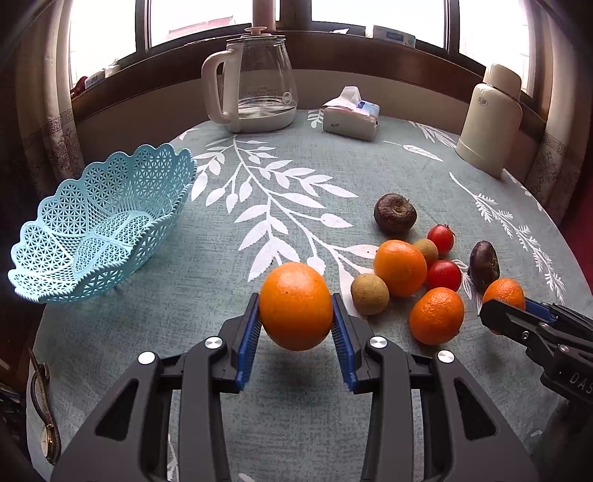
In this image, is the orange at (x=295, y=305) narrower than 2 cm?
No
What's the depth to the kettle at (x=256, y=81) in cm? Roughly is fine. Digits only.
33
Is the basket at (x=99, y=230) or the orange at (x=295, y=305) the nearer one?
orange
